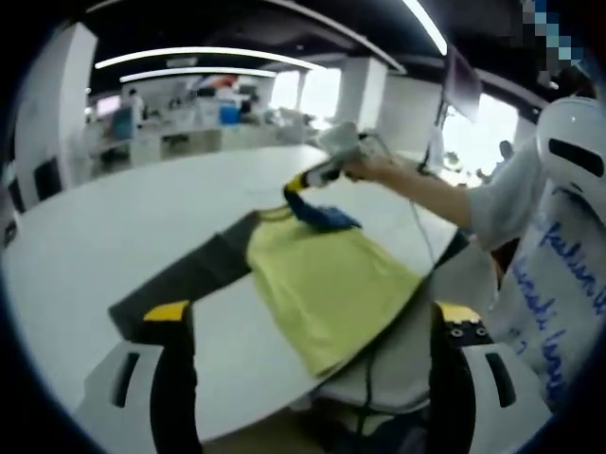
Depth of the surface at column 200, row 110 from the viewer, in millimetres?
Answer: ~1893 mm
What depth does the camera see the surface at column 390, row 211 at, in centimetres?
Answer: ~73.7 cm
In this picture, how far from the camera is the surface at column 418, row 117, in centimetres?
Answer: ~394.6 cm
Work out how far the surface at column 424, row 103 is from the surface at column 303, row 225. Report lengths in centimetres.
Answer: ~511.0 cm
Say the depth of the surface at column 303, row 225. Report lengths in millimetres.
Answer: ~553 mm
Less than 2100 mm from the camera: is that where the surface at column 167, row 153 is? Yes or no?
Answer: no
